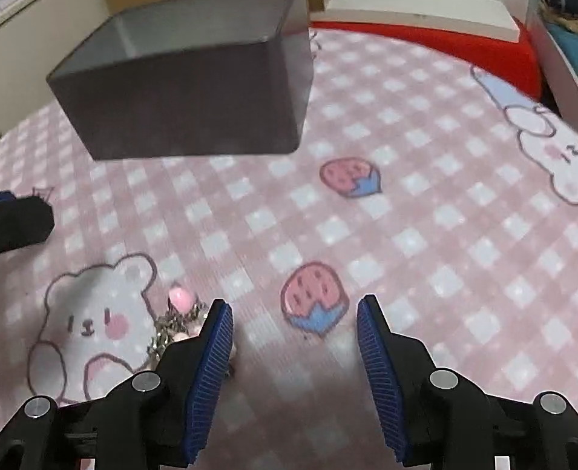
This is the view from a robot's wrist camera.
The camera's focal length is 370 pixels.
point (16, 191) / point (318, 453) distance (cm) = 26.5
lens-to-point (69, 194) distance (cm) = 21.1
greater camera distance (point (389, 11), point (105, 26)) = point (389, 11)
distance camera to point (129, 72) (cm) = 16.4
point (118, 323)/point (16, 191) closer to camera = point (118, 323)
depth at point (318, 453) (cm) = 11.4
